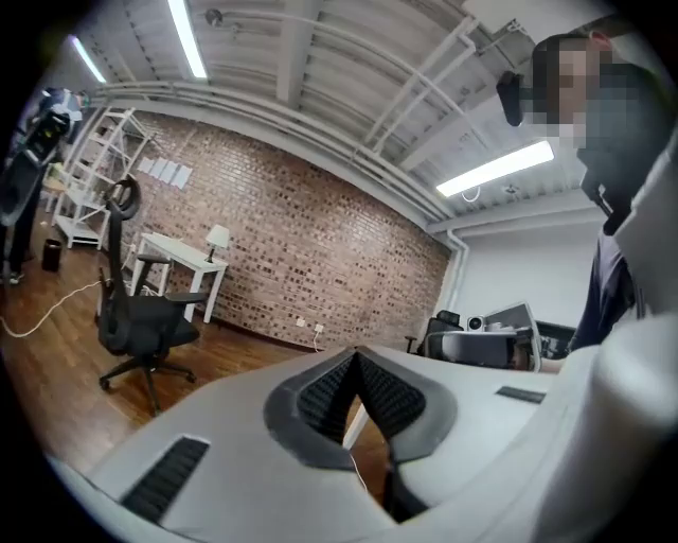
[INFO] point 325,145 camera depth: 1674 mm
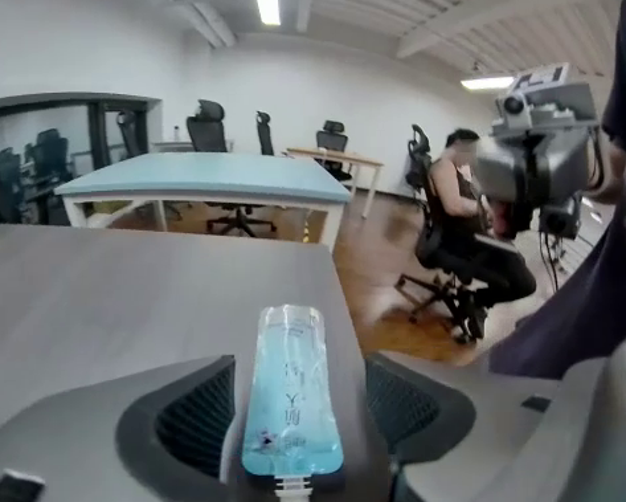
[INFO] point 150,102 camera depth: 1918 mm
